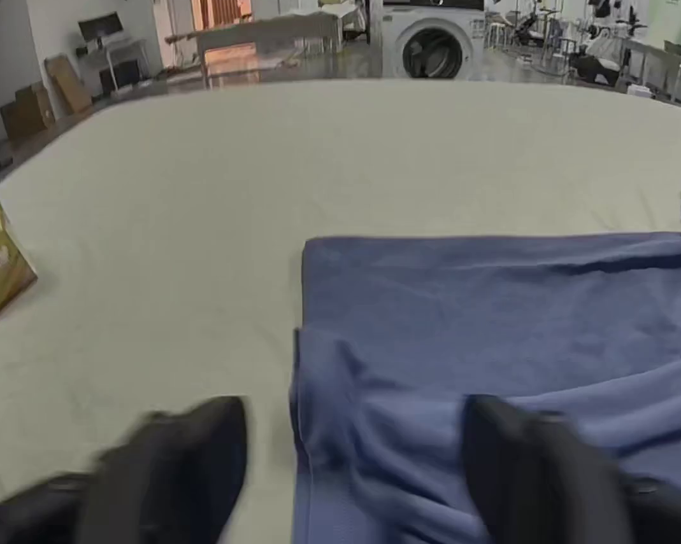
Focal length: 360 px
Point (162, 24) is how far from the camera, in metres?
4.793 m from the camera.

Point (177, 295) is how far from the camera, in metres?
0.263 m from the camera.

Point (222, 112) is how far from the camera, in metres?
0.640 m from the camera.

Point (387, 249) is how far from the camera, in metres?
0.282 m from the camera.

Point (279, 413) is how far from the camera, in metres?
0.193 m from the camera.

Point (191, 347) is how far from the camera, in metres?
0.226 m from the camera.

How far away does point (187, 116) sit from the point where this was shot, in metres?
Roughly 0.649 m from the viewpoint.

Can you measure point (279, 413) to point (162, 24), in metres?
The distance is about 7.046 m.

